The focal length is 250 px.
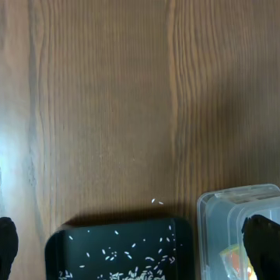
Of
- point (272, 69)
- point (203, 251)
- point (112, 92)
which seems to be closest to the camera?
point (112, 92)

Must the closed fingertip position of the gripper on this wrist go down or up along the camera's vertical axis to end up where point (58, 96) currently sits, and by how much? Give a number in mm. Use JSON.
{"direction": "up", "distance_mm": 92}

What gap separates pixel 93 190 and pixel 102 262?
0.100m

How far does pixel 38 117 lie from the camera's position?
1.074 ft

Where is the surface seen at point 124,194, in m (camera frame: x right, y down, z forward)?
(-0.022, 0.077, 0.356)

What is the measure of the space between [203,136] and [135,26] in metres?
0.189

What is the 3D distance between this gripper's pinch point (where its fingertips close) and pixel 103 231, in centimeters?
26.7

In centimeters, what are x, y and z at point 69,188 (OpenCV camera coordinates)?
(-9.5, 6.6, 33.7)

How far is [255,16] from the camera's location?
40.9cm

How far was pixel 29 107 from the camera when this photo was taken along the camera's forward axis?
1.064ft

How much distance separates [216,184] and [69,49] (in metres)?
0.290

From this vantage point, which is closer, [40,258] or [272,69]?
[40,258]

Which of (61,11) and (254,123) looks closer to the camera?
(61,11)

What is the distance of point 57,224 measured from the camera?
0.334 meters

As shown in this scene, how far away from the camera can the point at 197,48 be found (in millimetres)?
384

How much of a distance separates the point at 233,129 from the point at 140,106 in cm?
15.1

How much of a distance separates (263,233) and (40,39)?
1.115 feet

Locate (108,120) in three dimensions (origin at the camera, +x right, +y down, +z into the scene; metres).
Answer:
(-0.044, -0.028, 0.351)

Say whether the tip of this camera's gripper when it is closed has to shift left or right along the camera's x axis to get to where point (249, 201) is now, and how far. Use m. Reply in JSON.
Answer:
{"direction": "right", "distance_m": 0.149}

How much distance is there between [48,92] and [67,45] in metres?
0.068

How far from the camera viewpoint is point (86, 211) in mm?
343

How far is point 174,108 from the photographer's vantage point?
0.375 metres

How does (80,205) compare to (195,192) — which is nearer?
(80,205)

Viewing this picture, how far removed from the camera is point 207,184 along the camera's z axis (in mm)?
387

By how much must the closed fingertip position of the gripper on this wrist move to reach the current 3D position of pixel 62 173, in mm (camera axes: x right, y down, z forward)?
(-99, 12, 240)

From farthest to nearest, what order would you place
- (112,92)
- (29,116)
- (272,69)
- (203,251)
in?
(272,69), (203,251), (112,92), (29,116)

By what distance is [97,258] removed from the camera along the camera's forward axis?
0.342 m
